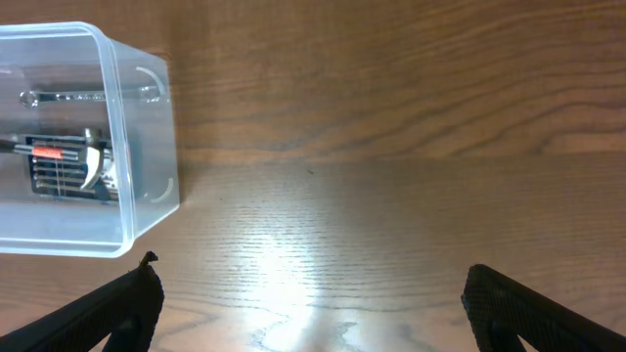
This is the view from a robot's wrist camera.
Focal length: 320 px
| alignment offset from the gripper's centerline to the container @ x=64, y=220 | left 27.9 centimetres / down 12.3 centimetres |
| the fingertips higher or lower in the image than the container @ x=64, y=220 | lower |
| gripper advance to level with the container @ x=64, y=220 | 22.7 centimetres |
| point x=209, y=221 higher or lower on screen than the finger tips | higher |
